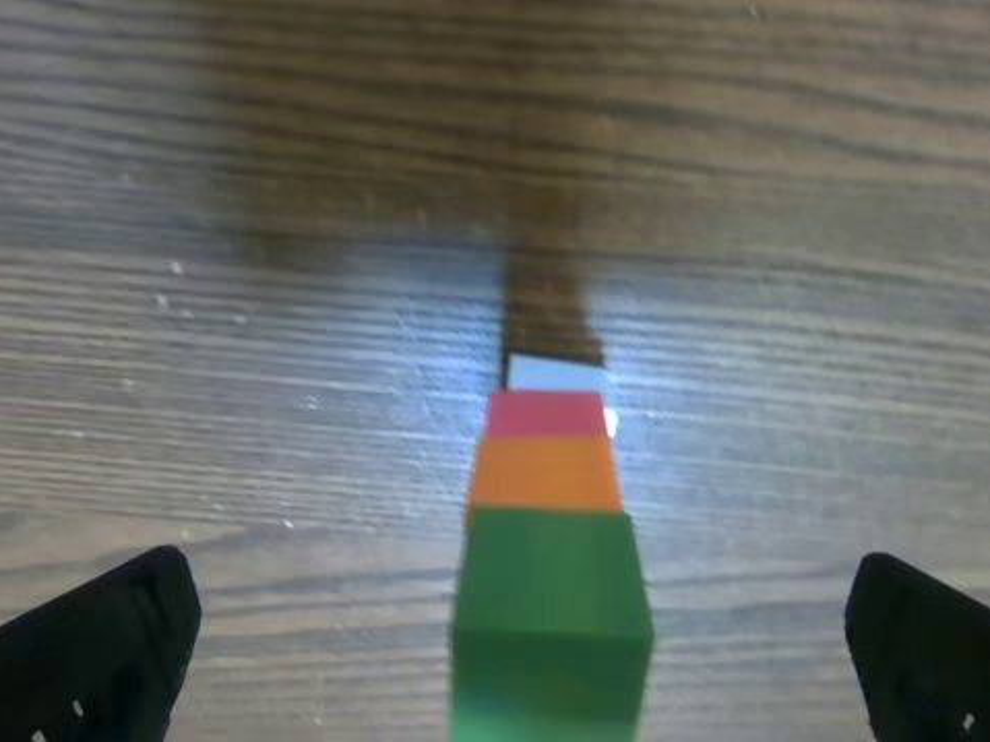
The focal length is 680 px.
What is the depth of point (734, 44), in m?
0.15
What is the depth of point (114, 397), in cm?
18.7
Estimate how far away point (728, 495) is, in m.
0.20
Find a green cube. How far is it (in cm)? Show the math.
Position in the image: (550, 625)
Opposite edges: (453, 624), (651, 627)
Span in pixels = √((651 − 453)² + (627 − 624)²) = 198 px
Physical span ≈ 2.5 cm
Depth = focal length × physical span ÷ span in pixels = 680 × 2.5 ÷ 198 = 8.6 cm
